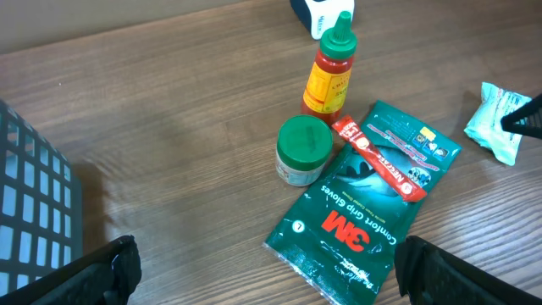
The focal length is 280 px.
**Question:** A tight bounding box around the bottle at pixel column 324, row 94 must grow to also include the red strip. Which side edge has to be pushed outward, the right or left one?
**Answer:** right

**Question:** If the robot grabbed the red strip when it meant to grab the green lid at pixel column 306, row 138, did it err to the left or right?
**Answer:** right

**Question:** Taking the gripper as zero, is the green lid's sideways error toward the camera's left or right?
**Answer:** right

